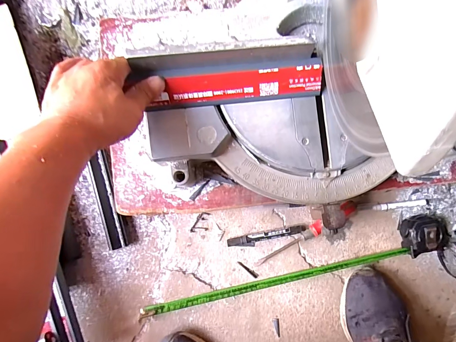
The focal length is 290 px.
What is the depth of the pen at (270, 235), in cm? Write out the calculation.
Edge pixels: (227, 245), (306, 228)
True size across the view ≈ 13.8 cm
Apparent size = sqrt((306 - 227)^2 + (245 - 228)^2) = 81 px
Distance = focal length * true size / apparent size = 290 * 13.8 / 81 = 49.4 cm
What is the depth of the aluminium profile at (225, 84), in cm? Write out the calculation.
Edge pixels: (163, 91), (321, 76)
True size across the view ≈ 20.6 cm
Apparent size = sqrt((321 - 163)^2 + (91 - 76)^2) = 159 px
Distance = focal length * true size / apparent size = 290 * 20.6 / 159 = 37.6 cm
